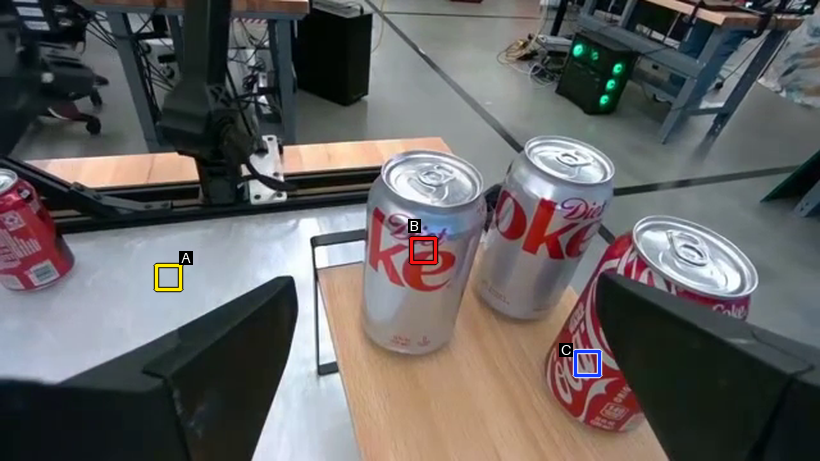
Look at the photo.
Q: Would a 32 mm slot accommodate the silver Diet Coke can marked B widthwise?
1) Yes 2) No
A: 2
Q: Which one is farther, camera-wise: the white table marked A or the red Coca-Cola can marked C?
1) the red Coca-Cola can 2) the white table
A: 2
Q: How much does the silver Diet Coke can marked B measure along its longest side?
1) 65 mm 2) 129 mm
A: 2
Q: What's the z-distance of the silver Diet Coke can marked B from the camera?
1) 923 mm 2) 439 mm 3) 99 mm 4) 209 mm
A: 4
